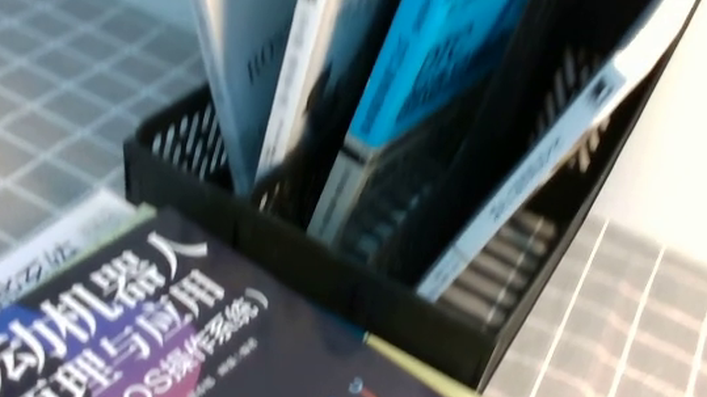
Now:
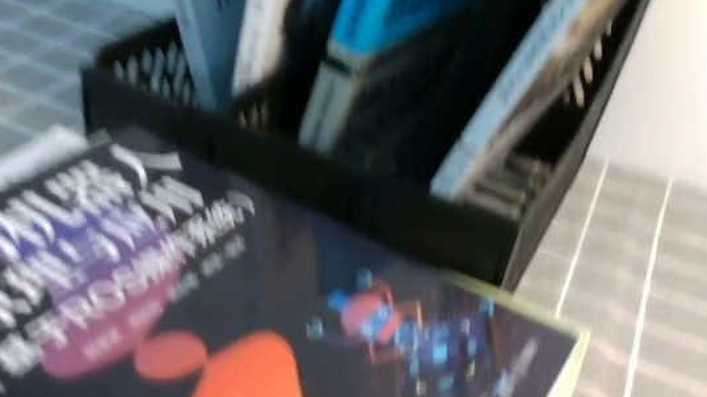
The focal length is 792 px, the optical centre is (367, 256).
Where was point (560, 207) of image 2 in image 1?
[553, 269]
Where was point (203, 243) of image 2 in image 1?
[221, 342]
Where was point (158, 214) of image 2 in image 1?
[185, 311]
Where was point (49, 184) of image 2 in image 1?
[95, 277]
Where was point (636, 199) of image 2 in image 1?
[628, 267]
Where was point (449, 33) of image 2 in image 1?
[464, 110]
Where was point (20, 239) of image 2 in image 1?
[68, 334]
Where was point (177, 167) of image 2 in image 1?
[205, 256]
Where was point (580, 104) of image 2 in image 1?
[583, 170]
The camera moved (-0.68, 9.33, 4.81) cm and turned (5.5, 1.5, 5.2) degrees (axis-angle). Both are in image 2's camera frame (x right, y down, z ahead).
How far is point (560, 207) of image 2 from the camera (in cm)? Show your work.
Same point in image 1: (553, 269)
Lens distortion: small
With the camera's turn undone = (553, 269) rotated by (-5.5, -1.5, -5.2) degrees = (536, 329)
Disparity in y = 329 - 207 = 122 px
Pixels from centre = 329 - 256 = 73 px
Depth = (focal length · move down - pixels from centre · move ahead) / disparity = (792 · 9.33 - 73 · 4.81) / 122 = (7389.36 - 351.13) / 122 = 7038.23 / 122 = 57.7 cm
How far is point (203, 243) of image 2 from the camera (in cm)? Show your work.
Same point in image 1: (221, 342)
Lens distortion: small
With the camera's turn undone = (221, 342) rotated by (-5.5, -1.5, -5.2) degrees = (209, 435)
Disparity in y = 435 - 243 = 192 px
Pixels from centre = 435 - 256 = 179 px
Depth = (focal length · move down - pixels from centre · move ahead) / disparity = (792 · 9.33 - 179 · 4.81) / 192 = (7389.36 - 860.99) / 192 = 6528.37 / 192 = 34.0 cm
